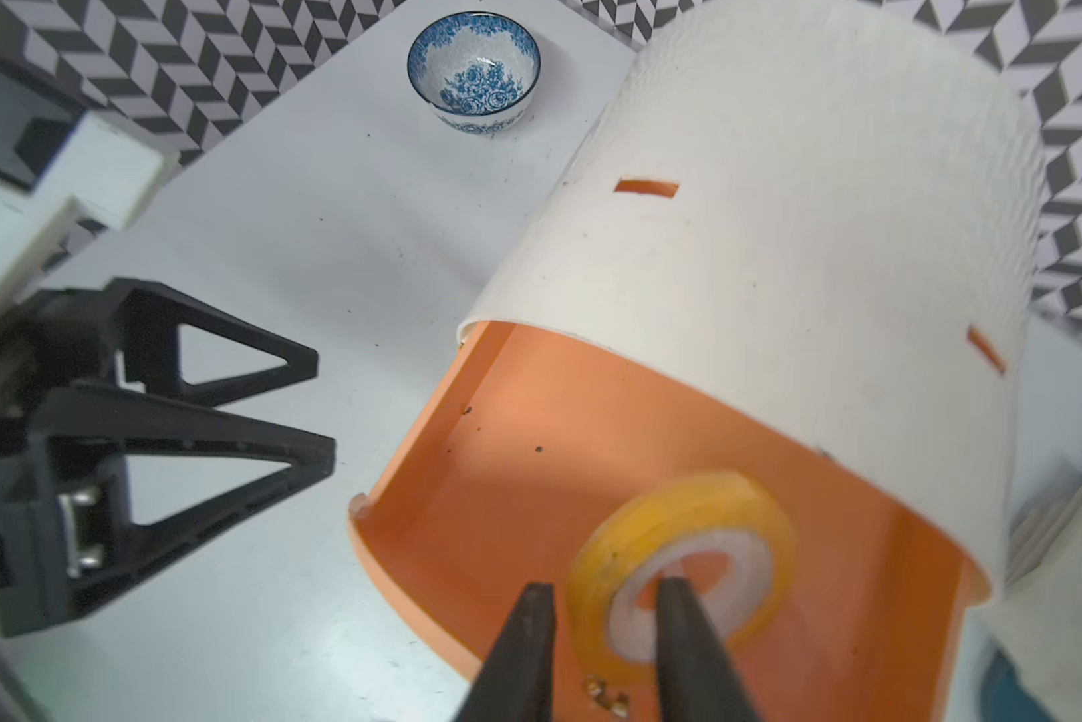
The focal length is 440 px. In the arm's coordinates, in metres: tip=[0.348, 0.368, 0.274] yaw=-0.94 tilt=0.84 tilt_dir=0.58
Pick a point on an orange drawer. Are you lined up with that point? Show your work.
Orange drawer: pixel (493, 478)
Where the gripper would land if lowered straight down: (589, 595)
Offset right in the picture ≈ -0.031 m
Offset up in the picture ≈ 0.029 m
Picture right, in the arm's axes = (cos(yaw), sin(yaw)) = (cos(-0.94), sin(-0.94)) = (0.590, -0.808)
Picture up, in the arm's axes = (-sin(yaw), cos(yaw)) = (0.808, 0.590)
Move = offset right × picture right + offset up × picture up = -0.031 × (0.590, -0.808) + 0.029 × (0.808, 0.590) = (0.005, 0.042) m
Target = tip + move = (0.348, 0.368) + (0.005, 0.042) = (0.353, 0.410) m
Distance to move = √(0.005² + 0.042²) = 0.042 m
Lined up (within 0.02 m)? 0.042 ≥ 0.02, so no
